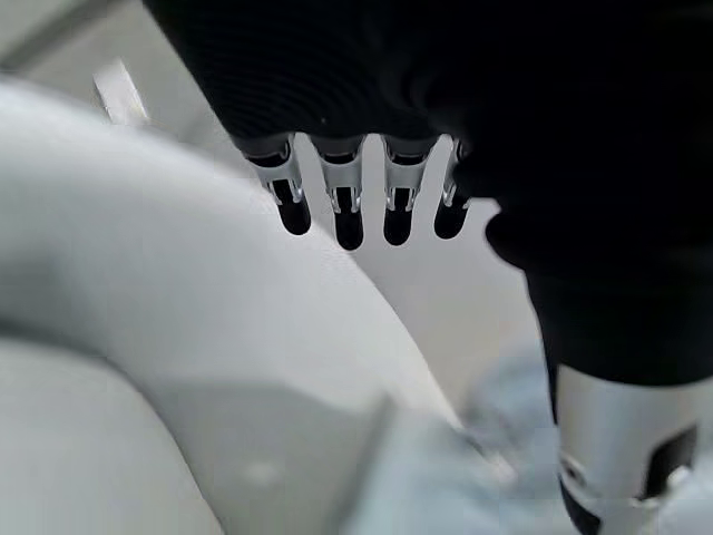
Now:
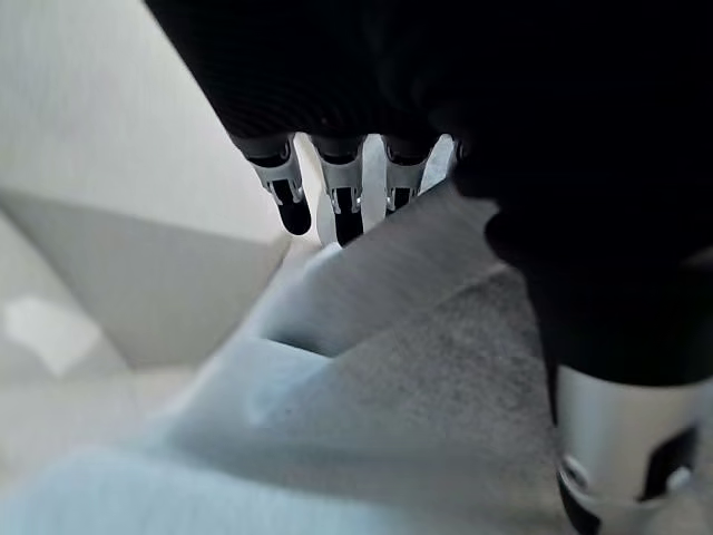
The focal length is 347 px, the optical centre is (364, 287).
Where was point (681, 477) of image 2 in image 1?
on the gripper
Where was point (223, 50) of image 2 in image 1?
on the gripper
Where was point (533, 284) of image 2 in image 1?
on the gripper
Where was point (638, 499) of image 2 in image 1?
on the gripper
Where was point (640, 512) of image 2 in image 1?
on the gripper
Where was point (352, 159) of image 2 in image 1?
on the gripper
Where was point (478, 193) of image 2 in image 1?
on the gripper
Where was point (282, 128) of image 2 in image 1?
on the gripper
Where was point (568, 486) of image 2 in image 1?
on the gripper
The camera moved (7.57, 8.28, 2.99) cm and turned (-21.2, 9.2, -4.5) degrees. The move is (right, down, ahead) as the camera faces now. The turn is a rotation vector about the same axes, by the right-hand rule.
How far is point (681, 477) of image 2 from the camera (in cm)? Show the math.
Match in image 1: it moves with the camera, so can't triangulate
Depth ≈ 6.6 cm
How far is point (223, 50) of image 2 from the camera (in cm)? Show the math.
Match in image 1: it moves with the camera, so can't triangulate
Depth ≈ 6.7 cm
